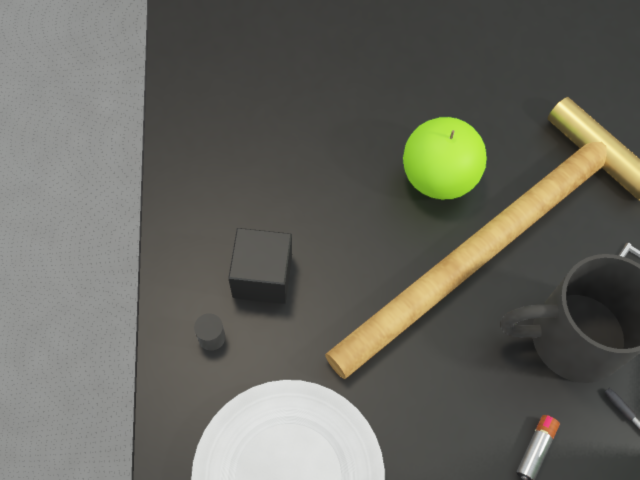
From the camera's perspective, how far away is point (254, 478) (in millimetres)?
586

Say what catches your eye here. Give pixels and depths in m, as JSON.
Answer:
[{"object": "battery", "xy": [538, 448], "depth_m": 0.591}]

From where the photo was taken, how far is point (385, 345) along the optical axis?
0.623m

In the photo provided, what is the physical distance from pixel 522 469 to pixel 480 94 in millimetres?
348

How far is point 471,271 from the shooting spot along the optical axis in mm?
647

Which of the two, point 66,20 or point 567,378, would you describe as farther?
point 66,20

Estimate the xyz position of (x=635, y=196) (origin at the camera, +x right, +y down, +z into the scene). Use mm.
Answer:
(278, -38, 691)

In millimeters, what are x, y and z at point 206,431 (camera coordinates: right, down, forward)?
(-85, 144, 589)

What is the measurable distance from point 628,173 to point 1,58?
1352 millimetres

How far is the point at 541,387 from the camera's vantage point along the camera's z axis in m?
0.625

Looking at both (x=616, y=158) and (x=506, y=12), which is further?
(x=506, y=12)

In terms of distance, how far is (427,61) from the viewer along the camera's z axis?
29.91 inches

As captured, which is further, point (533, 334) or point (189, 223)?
point (189, 223)

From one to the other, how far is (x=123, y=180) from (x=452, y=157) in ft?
3.245

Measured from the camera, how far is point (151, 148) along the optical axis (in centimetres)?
71.1

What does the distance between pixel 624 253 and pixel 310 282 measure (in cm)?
27.0

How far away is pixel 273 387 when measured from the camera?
23.81 inches

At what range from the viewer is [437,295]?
63.4 centimetres
